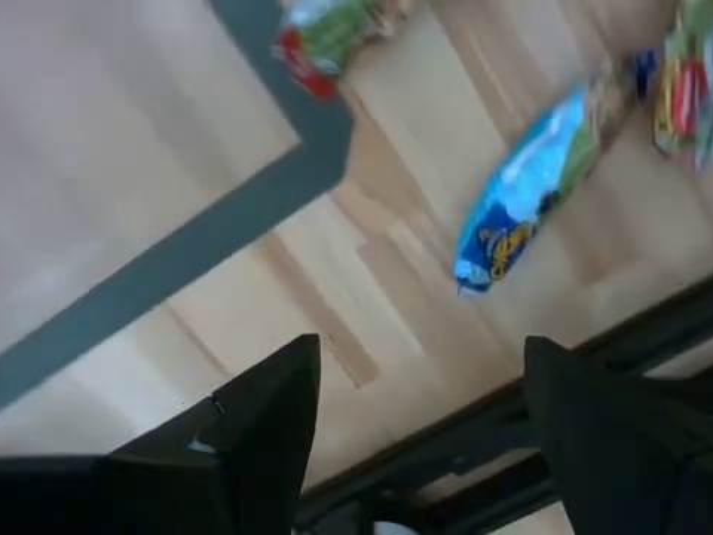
- Does pixel (651, 370) or pixel (691, 60) sit farther from the camera?
- Pixel (651, 370), I'd say.
- What is the distance between the camera and pixel (55, 409) (mm)?
- About 275mm.
- I want to know how far pixel (228, 400) is from pixel (55, 409). Measure in mm.
- Estimated: 258mm.
- Which one's nearer, pixel (23, 195) or pixel (271, 385)?
- Pixel (271, 385) is closest.
- distance from pixel (691, 60) to pixel (271, 385) (mm)?
- roughly 211mm
- how about pixel (228, 400), is it farther than 100mm from the camera
Yes or no?
- no
